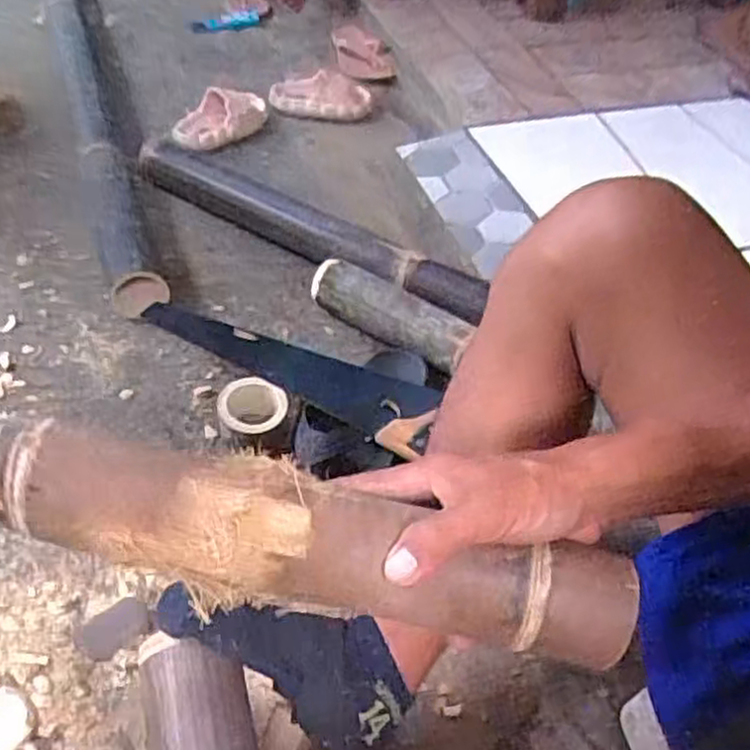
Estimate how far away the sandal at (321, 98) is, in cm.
131.4
